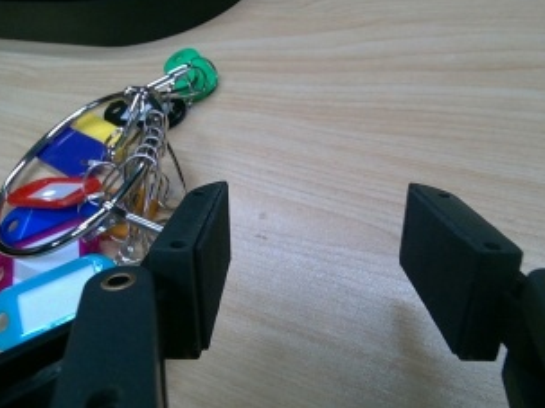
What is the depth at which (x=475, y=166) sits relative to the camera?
0.143 meters

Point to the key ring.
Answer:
[85, 200]

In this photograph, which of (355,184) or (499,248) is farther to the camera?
(355,184)

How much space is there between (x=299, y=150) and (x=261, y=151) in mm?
17

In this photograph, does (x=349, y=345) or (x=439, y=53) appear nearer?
(x=349, y=345)

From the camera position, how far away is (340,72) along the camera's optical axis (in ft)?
0.632

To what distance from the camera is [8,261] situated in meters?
0.152

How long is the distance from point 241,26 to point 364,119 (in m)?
0.118

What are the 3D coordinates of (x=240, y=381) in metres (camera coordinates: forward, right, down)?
(0.113, -0.009, 0.051)

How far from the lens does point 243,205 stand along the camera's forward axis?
15.3 cm

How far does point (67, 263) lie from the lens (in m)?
0.141

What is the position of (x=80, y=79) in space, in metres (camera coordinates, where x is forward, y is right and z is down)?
(0.237, -0.116, -0.075)

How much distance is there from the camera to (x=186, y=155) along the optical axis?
0.583 feet

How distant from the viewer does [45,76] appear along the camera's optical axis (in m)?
0.249

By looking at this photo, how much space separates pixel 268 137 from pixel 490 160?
0.090 meters

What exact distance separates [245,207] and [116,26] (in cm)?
16.6

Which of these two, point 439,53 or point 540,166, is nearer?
point 540,166

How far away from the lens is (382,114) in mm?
169
